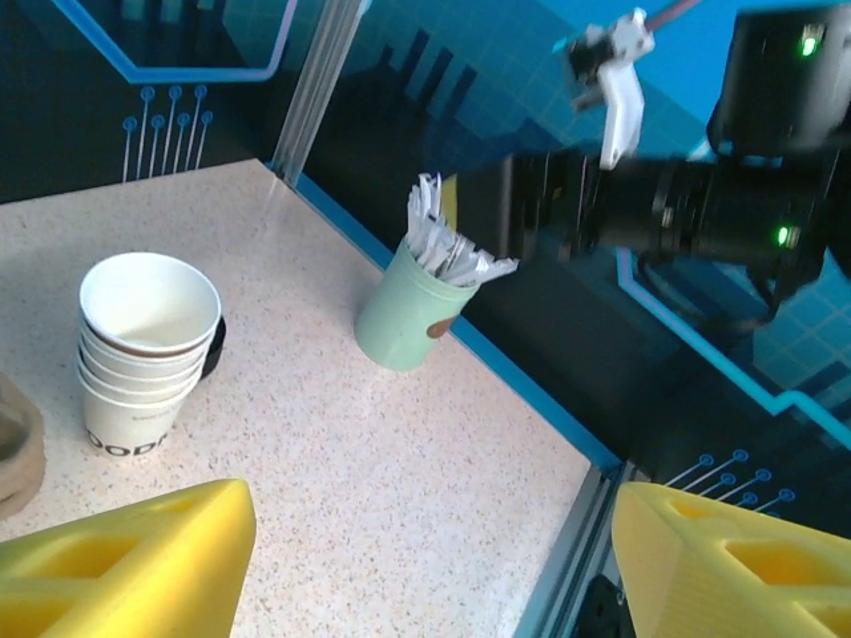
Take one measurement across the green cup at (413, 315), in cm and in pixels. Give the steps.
True size ≈ 10.0 cm
Edges: (374, 292), (443, 334)
Size in pixels = √((443 − 374)² + (334 − 292)²) = 81 px
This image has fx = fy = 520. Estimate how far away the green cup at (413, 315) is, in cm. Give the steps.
Depth = focal length × true size ÷ size in pixels = 520 × 10.0 ÷ 81 = 64.2 cm
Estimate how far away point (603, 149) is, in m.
0.29
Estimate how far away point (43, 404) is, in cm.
44.6
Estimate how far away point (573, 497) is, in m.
0.67
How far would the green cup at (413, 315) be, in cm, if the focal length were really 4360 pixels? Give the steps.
Depth = focal length × true size ÷ size in pixels = 4360 × 10.0 ÷ 81 = 538.3 cm
